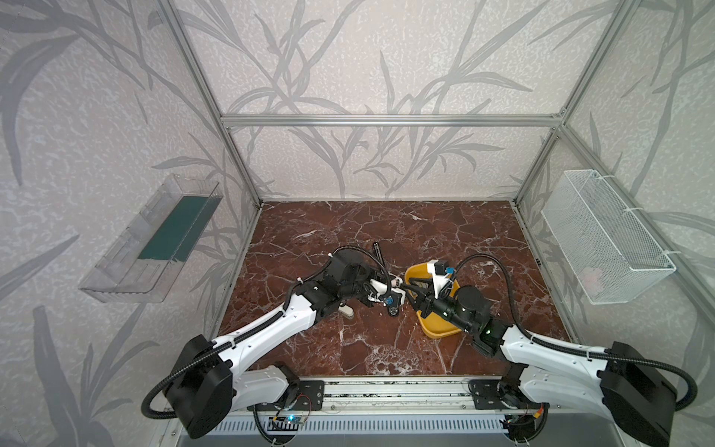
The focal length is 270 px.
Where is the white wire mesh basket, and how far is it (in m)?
(604, 259), 0.794 m
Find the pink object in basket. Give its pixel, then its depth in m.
(591, 275), 0.750 m
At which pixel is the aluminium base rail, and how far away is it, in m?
(301, 394), 0.748 m
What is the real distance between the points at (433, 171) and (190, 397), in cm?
104.1
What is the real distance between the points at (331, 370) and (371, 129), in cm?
81.6
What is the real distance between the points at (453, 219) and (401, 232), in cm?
24.2
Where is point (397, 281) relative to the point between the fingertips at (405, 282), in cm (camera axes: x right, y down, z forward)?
-2.0, -0.2, 0.6
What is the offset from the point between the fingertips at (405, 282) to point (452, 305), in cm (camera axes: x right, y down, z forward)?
10.6, 3.7, -9.5
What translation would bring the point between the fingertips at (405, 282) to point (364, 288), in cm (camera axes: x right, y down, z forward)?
-11.2, -0.6, -9.5
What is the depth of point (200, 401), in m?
0.397
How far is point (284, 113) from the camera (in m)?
0.961
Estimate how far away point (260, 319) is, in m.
0.496
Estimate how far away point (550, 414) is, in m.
0.719
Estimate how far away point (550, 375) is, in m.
0.592
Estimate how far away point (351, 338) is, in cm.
85.9
